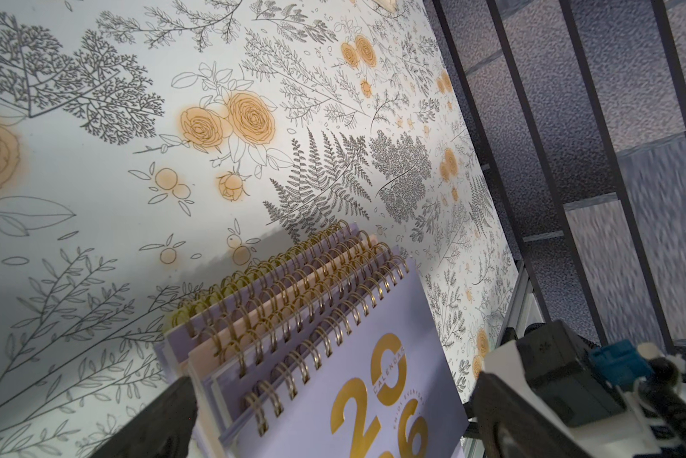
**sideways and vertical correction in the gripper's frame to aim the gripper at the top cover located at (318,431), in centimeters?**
0.6 cm to the left and 4.6 cm down

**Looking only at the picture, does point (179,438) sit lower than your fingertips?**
Yes

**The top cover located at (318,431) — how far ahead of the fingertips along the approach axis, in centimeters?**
1.2 cm

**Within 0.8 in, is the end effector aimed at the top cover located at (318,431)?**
No

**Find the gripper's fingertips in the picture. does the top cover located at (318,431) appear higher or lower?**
Lower

